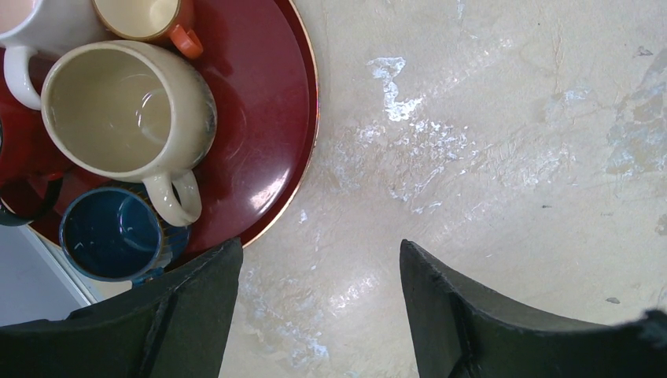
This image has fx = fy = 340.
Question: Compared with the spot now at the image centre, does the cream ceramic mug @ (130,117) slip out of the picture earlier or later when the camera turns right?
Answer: earlier

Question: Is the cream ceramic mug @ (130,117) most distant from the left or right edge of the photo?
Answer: right

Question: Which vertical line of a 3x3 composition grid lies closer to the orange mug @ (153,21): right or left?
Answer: left

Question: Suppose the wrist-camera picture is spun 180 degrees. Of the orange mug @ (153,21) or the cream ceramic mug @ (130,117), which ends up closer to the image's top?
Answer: the cream ceramic mug

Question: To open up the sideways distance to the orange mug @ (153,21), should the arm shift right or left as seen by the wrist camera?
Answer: right

